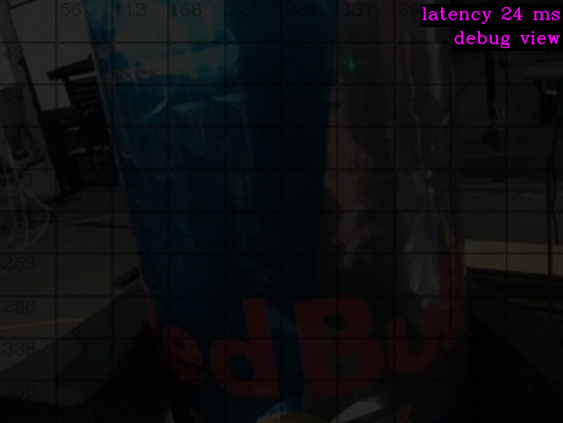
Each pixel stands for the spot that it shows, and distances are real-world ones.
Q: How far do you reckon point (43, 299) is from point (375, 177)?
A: The actual distance between point (43, 299) and point (375, 177) is close to 300.6 centimeters.
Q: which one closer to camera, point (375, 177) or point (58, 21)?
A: Checking point (375, 177) against point (58, 21), the one with less depth is point (375, 177).
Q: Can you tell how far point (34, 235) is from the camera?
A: The camera sees point (34, 235) at a depth of 377.9 centimeters.
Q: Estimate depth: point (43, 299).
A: Along the camera's viewing axis, point (43, 299) is 272.7 centimeters out.
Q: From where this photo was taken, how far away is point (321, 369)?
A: The distance from the camera to point (321, 369) is 6.7 centimeters.
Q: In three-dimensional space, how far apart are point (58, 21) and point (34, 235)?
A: Measured in 3D, the distance from point (58, 21) to point (34, 235) is 159.9 centimeters.
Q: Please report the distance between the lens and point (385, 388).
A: In this image, the depth of point (385, 388) is roughly 6.8 centimeters.
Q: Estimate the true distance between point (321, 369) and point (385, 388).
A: The direct distance between point (321, 369) and point (385, 388) works out to 0.9 centimeters.
